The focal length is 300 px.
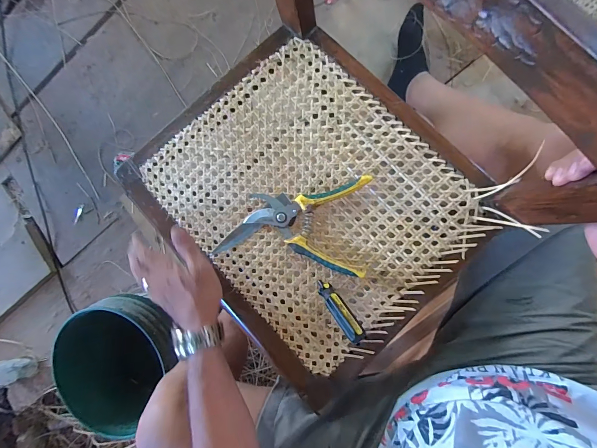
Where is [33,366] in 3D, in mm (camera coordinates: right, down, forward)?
(-950, 508, 1058)

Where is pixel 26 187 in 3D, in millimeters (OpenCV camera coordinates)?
(-978, -129, 1062)

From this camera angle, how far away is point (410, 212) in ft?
1.341

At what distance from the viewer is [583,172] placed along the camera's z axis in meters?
0.252

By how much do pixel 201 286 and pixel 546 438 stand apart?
0.387m

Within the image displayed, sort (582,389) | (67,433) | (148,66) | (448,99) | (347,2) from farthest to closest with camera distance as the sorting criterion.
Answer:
(67,433), (148,66), (347,2), (448,99), (582,389)

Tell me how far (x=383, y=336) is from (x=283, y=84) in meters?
0.391

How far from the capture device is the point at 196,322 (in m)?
0.363

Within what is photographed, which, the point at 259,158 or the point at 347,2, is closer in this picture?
the point at 259,158

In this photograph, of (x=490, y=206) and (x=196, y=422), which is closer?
(x=196, y=422)

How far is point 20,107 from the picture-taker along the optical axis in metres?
1.042

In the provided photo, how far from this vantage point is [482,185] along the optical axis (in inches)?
15.57

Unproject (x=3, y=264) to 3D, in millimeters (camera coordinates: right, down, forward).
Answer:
(-1116, 152, 1120)

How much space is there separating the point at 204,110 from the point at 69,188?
842 mm

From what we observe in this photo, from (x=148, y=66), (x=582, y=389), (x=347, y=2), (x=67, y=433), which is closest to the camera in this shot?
(x=582, y=389)

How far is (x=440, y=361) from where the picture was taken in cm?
45.3

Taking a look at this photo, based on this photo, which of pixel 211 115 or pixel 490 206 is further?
pixel 211 115

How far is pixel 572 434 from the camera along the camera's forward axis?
0.273 metres

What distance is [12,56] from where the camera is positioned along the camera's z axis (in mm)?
1052

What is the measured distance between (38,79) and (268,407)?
1.301m

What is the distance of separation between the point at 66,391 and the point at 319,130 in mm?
810

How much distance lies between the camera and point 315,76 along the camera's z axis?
1.422ft

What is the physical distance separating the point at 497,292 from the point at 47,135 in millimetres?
1379
